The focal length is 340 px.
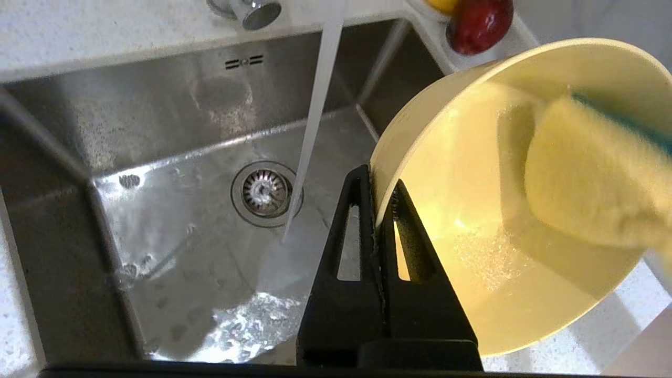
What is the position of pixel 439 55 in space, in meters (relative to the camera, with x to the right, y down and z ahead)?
(0.144, -0.195, 0.476)

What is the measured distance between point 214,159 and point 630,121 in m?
0.530

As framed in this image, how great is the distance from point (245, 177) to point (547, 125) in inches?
18.72

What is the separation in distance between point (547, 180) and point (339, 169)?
46.5cm

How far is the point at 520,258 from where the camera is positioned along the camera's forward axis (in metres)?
0.173

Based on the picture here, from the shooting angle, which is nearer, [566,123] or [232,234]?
[566,123]

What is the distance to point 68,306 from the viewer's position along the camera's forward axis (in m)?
0.316

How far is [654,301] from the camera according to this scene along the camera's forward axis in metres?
0.431

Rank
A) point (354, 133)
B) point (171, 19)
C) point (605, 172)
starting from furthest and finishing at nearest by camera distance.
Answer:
point (354, 133), point (171, 19), point (605, 172)

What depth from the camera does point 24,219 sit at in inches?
12.01

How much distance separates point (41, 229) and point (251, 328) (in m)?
0.282

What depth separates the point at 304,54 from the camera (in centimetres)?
46.5

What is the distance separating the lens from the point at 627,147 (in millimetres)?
135

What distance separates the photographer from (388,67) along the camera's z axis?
0.557 m

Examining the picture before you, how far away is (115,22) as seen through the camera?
1.288 ft

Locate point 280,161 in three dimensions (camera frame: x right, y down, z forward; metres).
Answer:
(-0.097, -0.057, 0.591)

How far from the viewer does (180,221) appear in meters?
0.517

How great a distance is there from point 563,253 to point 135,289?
50.7cm

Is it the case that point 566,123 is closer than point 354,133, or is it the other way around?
point 566,123

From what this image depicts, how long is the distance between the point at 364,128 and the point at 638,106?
54.0 centimetres

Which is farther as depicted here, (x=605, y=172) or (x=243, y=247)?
(x=243, y=247)

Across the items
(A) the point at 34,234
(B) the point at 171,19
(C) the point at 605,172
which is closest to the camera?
(C) the point at 605,172

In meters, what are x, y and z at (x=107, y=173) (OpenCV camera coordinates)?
(-0.333, -0.031, 0.492)
